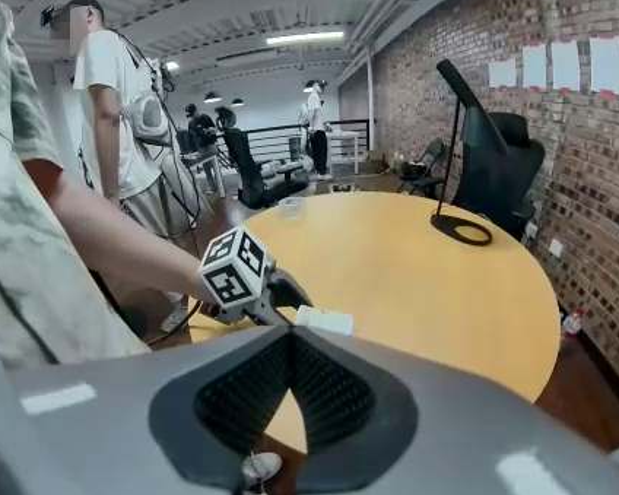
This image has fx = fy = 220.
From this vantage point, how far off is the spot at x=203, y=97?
13 ft.
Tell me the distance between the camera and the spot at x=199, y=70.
12 ft.
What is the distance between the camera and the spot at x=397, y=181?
11 ft.
